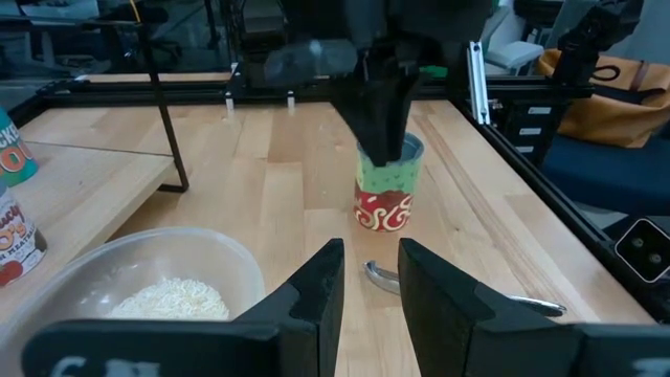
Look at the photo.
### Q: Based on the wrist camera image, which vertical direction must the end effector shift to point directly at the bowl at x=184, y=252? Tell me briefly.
Direction: down.

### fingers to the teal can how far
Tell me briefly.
382 millimeters.

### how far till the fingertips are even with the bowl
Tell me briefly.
Estimated 144 millimeters.

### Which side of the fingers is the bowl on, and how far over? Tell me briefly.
Approximately 135 millimeters to the left.

